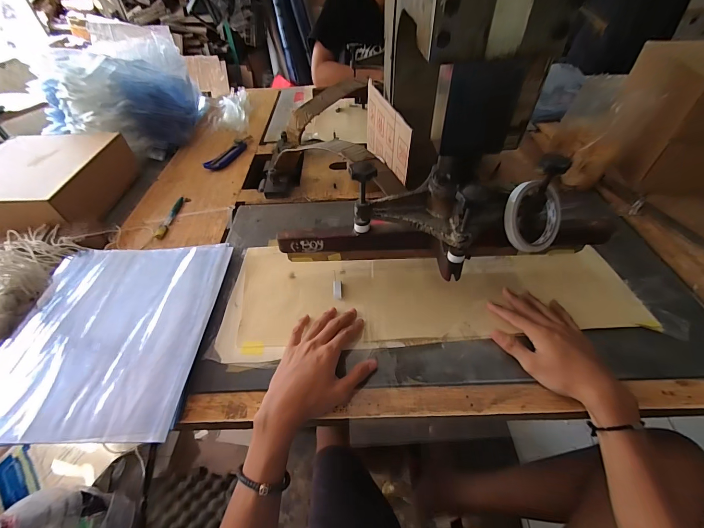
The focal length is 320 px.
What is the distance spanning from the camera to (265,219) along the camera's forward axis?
64.5cm

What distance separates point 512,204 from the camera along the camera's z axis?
41.6 centimetres

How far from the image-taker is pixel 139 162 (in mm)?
833

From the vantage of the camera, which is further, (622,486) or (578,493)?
(578,493)

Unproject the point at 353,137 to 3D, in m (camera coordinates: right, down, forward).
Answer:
(0.003, -0.346, 0.877)

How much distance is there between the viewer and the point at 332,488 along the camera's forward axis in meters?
0.57

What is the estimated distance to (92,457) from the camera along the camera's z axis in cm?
101.6

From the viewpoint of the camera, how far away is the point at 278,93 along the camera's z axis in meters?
1.15

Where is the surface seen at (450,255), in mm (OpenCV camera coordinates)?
(128, -11, 418)

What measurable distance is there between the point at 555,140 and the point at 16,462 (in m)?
1.85

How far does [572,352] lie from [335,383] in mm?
280

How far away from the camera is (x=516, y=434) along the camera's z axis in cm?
110.4

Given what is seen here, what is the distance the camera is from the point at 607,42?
1.53 m

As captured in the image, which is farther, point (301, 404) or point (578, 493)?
point (578, 493)

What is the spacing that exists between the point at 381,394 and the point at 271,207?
0.44 metres

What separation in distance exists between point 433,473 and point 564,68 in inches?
52.17

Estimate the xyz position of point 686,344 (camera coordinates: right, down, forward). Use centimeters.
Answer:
(44.2, 10.7, 42.4)

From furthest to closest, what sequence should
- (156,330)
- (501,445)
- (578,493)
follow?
(501,445), (578,493), (156,330)

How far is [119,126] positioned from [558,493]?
118.0 cm

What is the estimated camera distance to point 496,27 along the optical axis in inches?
10.44

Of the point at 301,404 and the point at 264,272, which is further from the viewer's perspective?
the point at 264,272

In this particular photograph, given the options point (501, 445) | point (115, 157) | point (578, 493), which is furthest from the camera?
point (501, 445)

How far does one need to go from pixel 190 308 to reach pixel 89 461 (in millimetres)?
972
